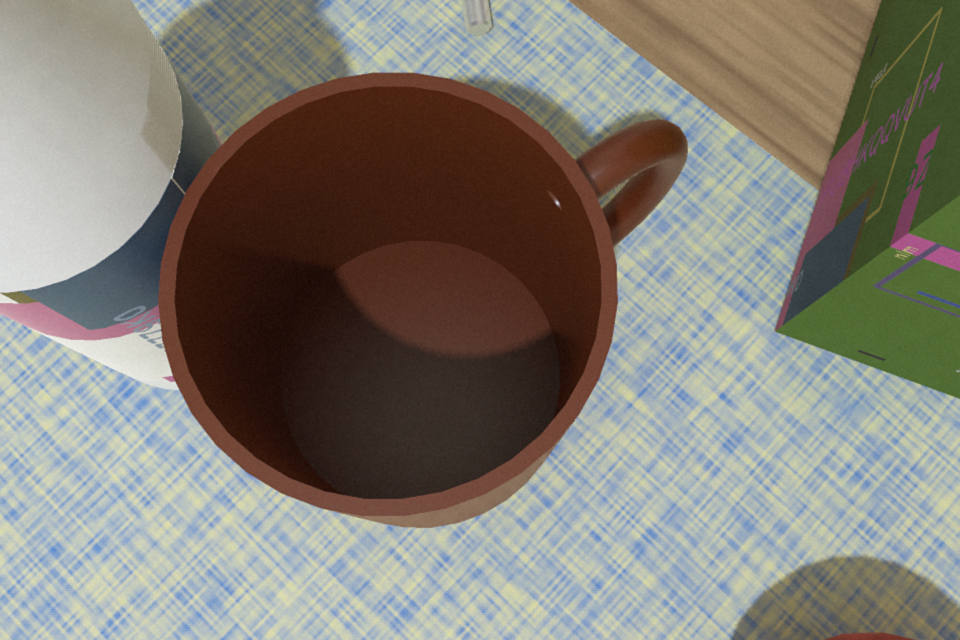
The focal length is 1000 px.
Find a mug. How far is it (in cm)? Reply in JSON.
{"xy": [401, 291], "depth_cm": 28.8}
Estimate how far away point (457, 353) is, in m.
0.28
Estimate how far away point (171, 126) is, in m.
0.18
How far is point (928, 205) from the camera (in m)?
0.19
